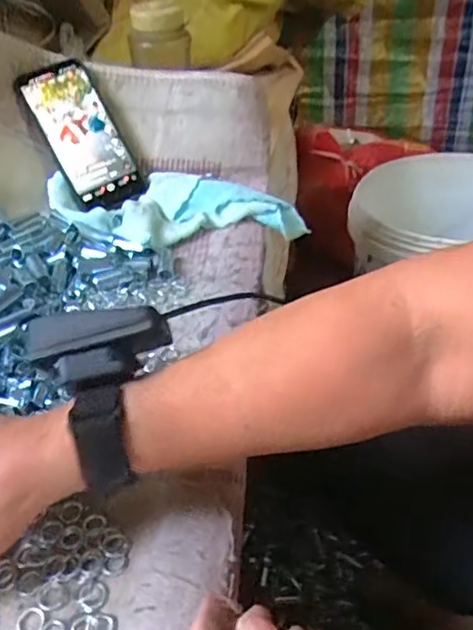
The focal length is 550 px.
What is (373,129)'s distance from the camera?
131.0cm

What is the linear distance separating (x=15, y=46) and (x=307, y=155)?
1.742ft

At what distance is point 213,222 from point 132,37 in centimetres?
31.1

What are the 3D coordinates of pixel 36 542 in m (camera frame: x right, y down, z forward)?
(-0.114, 0.130, 0.306)

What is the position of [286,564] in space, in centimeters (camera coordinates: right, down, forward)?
(7.0, 35.3, 76.7)

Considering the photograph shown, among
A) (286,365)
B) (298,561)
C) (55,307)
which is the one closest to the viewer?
(286,365)

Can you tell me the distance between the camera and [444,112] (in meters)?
1.24

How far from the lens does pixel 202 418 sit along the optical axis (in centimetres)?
26.0

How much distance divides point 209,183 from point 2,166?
207 mm

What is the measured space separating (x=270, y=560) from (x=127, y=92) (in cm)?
62.8

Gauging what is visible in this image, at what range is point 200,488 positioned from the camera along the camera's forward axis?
12.55 inches

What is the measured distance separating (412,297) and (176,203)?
0.35 metres

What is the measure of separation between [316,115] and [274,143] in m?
0.54

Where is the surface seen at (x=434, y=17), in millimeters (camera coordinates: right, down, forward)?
(381, -573, 1112)

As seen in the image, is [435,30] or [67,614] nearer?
[67,614]

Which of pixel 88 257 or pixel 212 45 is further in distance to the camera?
pixel 212 45

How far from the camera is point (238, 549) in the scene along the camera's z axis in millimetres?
295

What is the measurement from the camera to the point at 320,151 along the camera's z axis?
3.112 ft

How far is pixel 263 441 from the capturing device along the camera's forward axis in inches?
10.57

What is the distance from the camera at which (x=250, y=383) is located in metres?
0.26

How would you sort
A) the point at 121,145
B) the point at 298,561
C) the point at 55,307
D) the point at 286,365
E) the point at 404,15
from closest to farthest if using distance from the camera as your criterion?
the point at 286,365, the point at 55,307, the point at 121,145, the point at 298,561, the point at 404,15

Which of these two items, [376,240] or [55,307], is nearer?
[55,307]

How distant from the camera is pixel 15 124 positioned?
1.865ft
